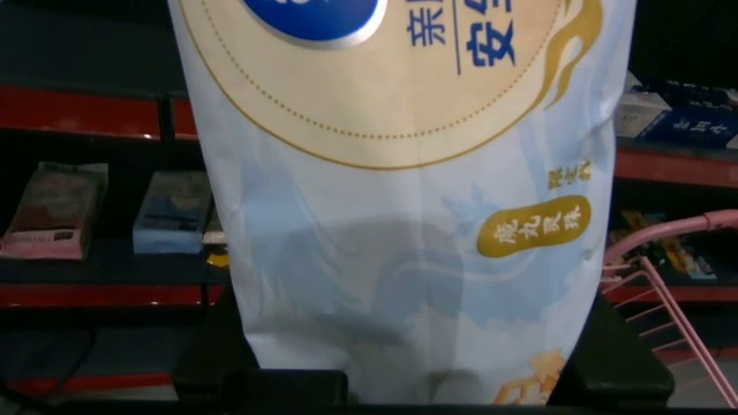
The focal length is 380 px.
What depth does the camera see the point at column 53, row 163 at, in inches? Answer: About 29.3 in.
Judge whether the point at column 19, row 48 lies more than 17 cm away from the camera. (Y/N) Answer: Y
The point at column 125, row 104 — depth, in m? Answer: Close to 0.372 m.
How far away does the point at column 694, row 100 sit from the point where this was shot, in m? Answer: I'd estimate 0.542 m.
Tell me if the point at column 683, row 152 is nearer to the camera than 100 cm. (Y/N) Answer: Y
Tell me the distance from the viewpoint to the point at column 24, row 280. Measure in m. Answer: The point at column 24, row 280 sits about 0.644 m away.
